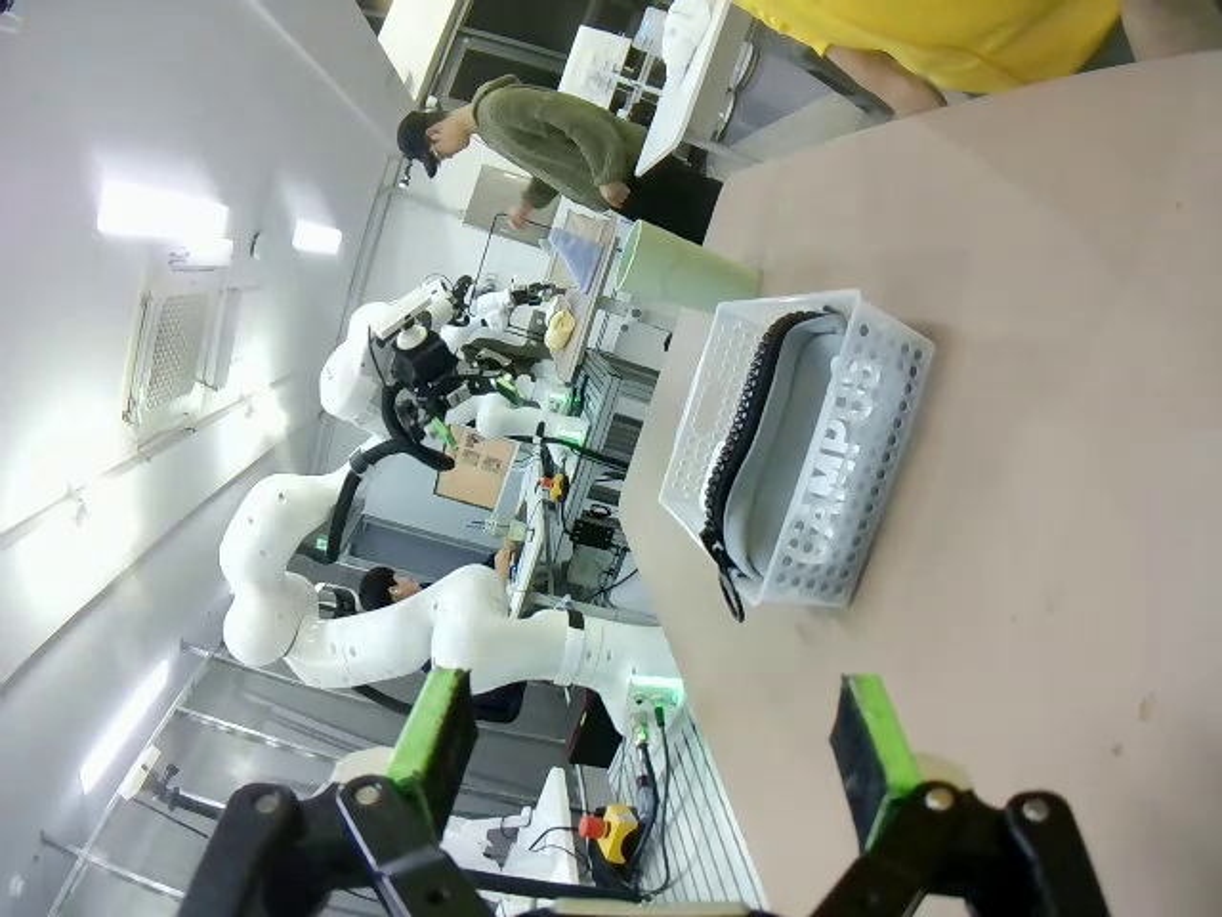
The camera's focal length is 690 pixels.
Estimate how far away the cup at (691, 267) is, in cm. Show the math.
Physical span: about 7.5 cm
Endpoints: (675, 305), (701, 246)
Apparent span = sqrt((701 - 675)^2 + (305 - 246)^2) = 64 px
Distance from the camera = focal length * physical span / apparent span = 690 * 7.5 / 64 = 80.9 cm
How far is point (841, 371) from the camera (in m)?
0.40
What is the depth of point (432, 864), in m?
0.08
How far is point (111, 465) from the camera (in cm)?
213.2
